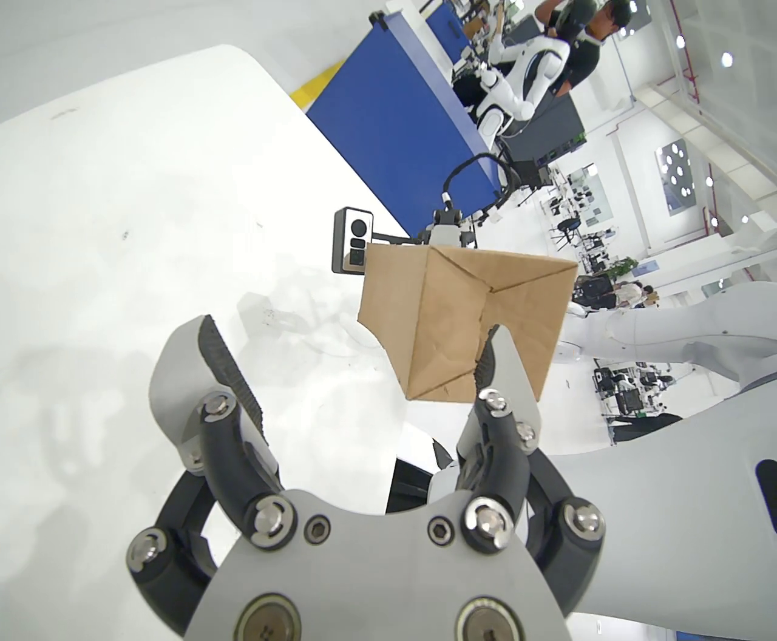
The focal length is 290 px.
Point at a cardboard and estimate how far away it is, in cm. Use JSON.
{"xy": [430, 303], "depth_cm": 14.6}
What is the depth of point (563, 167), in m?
5.528
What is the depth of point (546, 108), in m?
4.000
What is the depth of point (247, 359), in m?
0.336
